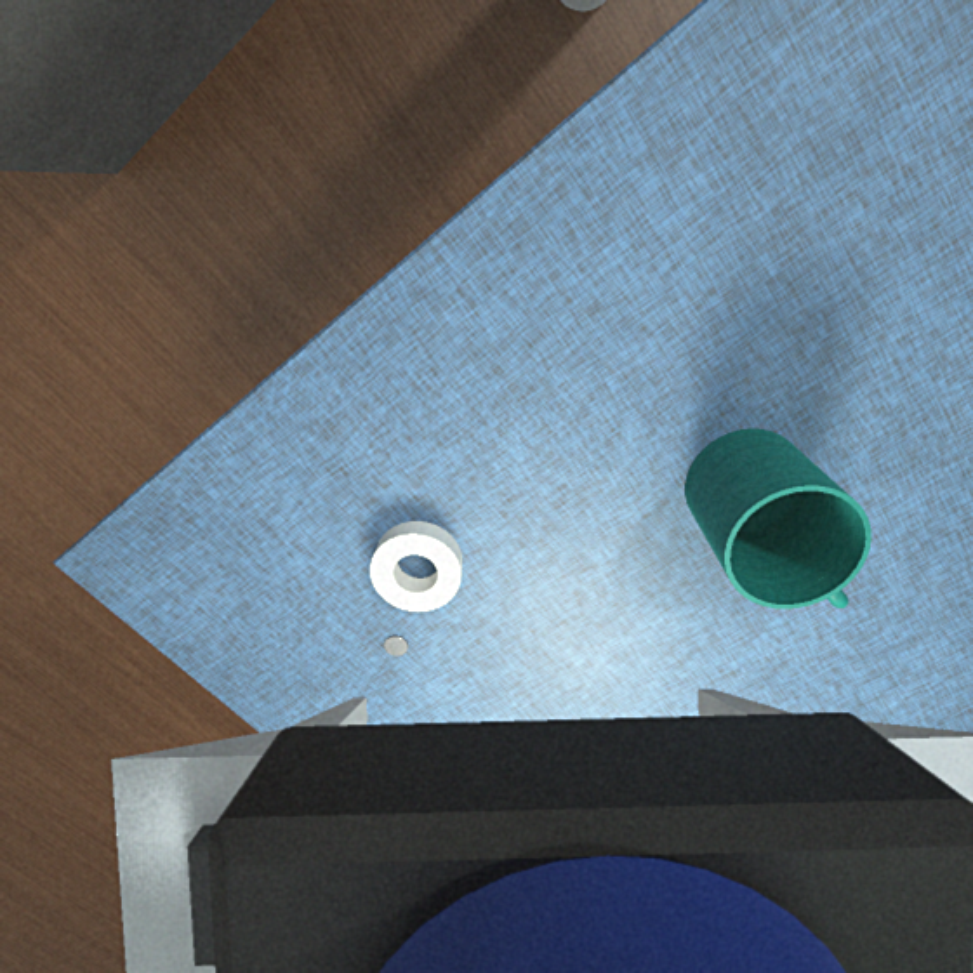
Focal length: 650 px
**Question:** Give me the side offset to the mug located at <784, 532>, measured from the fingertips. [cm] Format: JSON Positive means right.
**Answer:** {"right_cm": 18.8}

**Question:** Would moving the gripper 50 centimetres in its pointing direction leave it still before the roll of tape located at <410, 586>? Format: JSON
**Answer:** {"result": false}

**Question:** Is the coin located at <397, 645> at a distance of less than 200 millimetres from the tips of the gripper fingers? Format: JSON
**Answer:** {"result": false}

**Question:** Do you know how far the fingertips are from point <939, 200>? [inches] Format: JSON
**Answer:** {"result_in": 15.0}

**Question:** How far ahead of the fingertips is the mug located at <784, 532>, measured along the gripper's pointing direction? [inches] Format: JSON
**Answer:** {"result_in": 10.8}

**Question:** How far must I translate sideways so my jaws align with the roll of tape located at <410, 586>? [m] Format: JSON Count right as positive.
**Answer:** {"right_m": -0.063}

